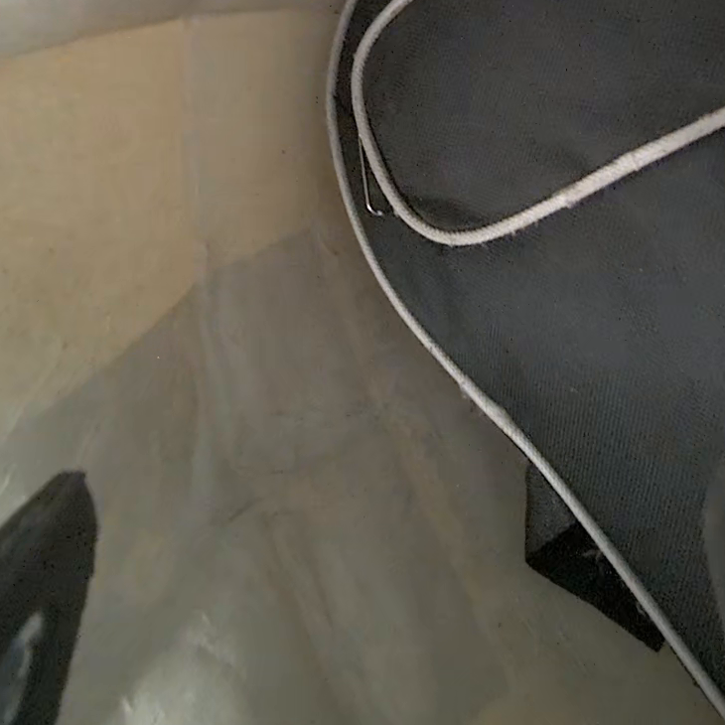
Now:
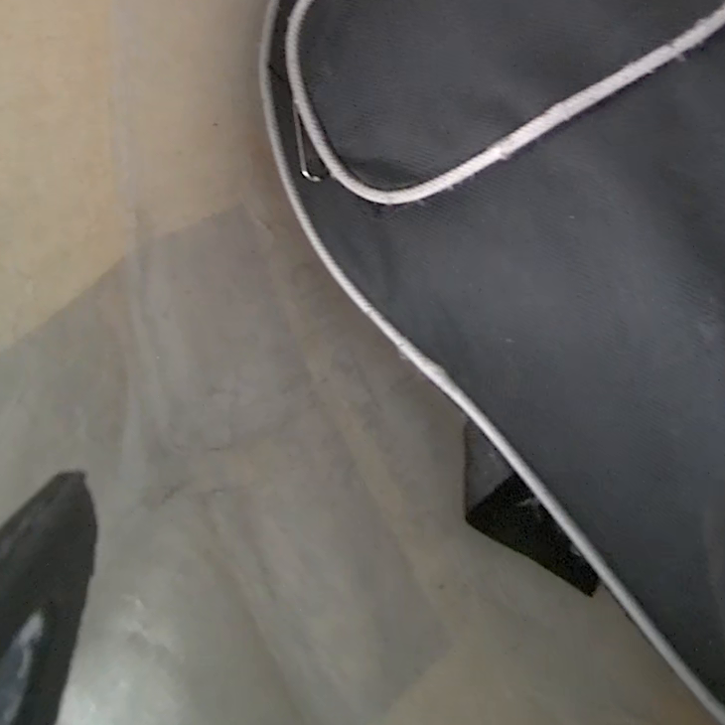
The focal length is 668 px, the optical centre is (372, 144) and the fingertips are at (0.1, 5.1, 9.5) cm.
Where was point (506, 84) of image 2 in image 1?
[573, 130]
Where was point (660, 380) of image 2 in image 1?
out of view
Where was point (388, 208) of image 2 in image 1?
[451, 248]
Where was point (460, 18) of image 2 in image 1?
[526, 60]
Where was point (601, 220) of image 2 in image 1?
[672, 276]
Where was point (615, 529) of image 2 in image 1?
[677, 584]
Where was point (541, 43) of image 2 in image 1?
[613, 89]
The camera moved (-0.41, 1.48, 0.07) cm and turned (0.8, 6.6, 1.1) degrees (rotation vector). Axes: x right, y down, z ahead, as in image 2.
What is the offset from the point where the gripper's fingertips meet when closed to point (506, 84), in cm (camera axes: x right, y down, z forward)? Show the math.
In image 1: (573, 130)
Lens distortion: small, but non-square pixels can throw off triangulation
Depth by eye ≈ 20.4 cm
Right of the camera = (x - centre x) × depth / focal length = (506 - 372) × 20.4 / 668 = 4.1 cm
Down from the camera = (y - centre y) × depth / focal length = (84 - 144) × 20.4 / 668 = -1.8 cm
Offset = (right, down, depth) - fingertips = (4.1, -1.8, 20.4) - (0.1, 5.1, 9.5) = (4.0, -6.9, 10.9) cm
Is that point where the fingertips would close? no
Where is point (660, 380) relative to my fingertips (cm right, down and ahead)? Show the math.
In image 1: out of view, so can't triangulate
Depth by eye ≈ 18.9 cm
Right of the camera ≈ 8.2 cm
Down from the camera ≈ 6.2 cm
Offset = (right, down, depth) - fingertips = (8.2, 6.2, 18.9) - (0.1, 5.1, 9.5) = (8.1, 1.1, 9.4) cm
Is that point where the fingertips would close? no
